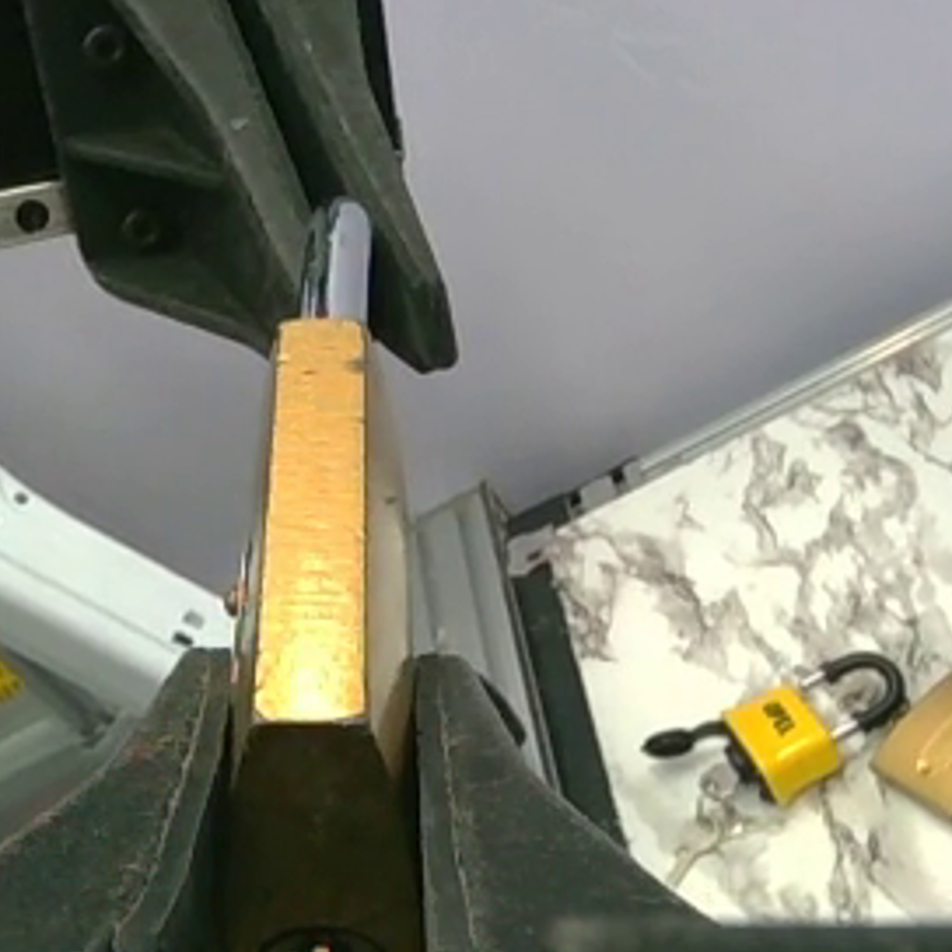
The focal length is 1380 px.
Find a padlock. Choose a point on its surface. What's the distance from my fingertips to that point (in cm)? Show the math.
Where the fingertips would meet: pixel (341, 683), depth ≈ 14.9 cm
Padlock: pixel (782, 747), depth ≈ 58.4 cm
Forward = object depth - fingertip depth = 58.4 - 14.9 = 43.5 cm
Right of the fingertips ≈ 17.0 cm
Down from the fingertips ≈ 8.5 cm
Total distance = √(forward² + right² + down²) = √(43.5² + 17.0² + 8.5²) = 47.5 cm
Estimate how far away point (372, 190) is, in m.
0.184
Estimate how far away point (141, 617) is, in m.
0.552
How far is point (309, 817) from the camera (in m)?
0.103
